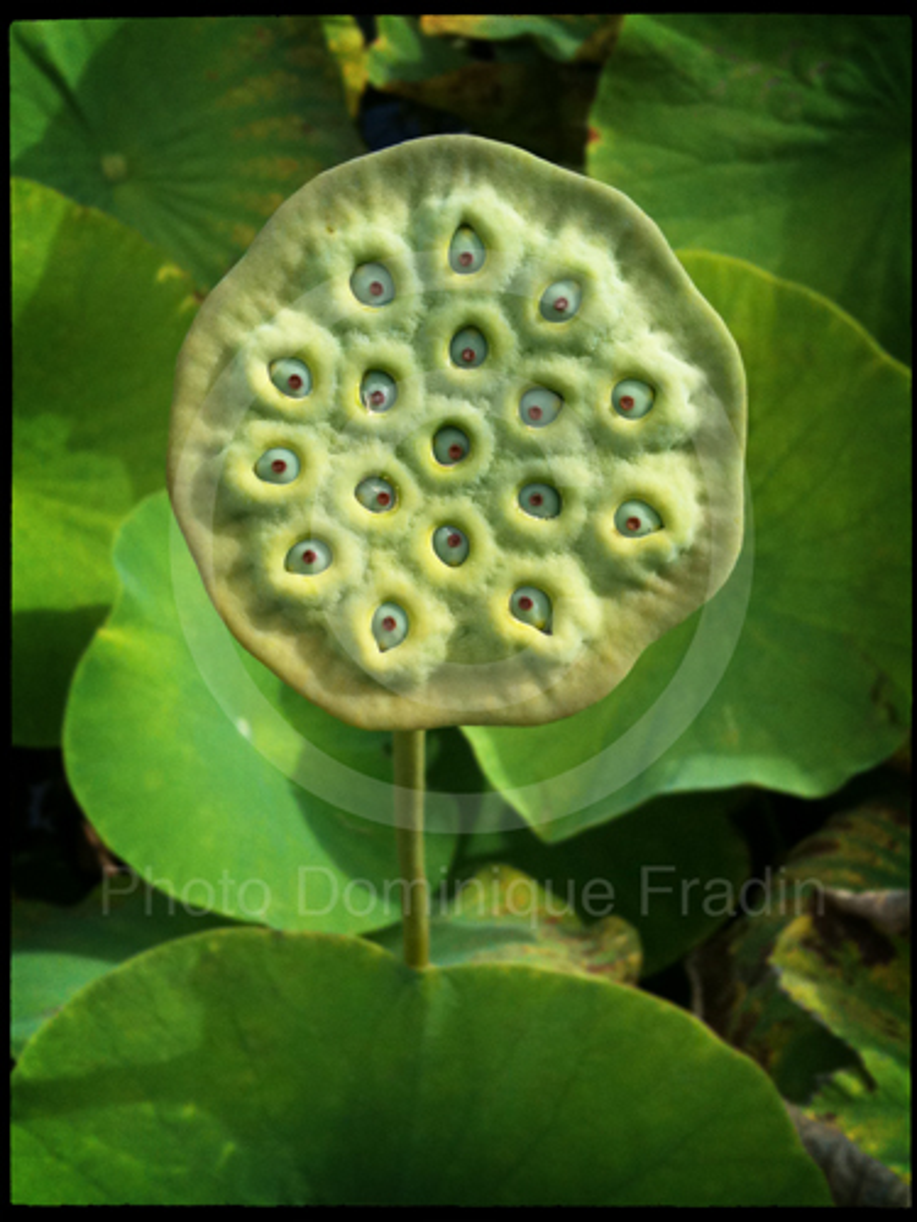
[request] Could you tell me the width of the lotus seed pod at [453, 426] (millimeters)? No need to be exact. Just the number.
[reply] 104
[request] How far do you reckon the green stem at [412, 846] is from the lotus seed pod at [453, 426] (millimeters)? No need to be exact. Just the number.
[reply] 98
